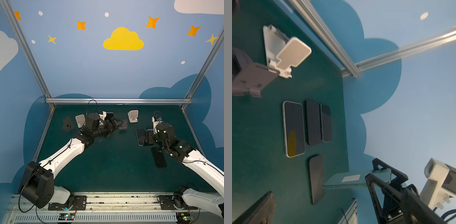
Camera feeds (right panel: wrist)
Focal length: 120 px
I need the approach-axis distance from the fingertips to the flat phone @ [316, 178]. Use cm.

25.1 centimeters.

How far does the flat phone @ [316, 178] sit to either side of the jaws, in cm?

Left: 7.0 centimeters.

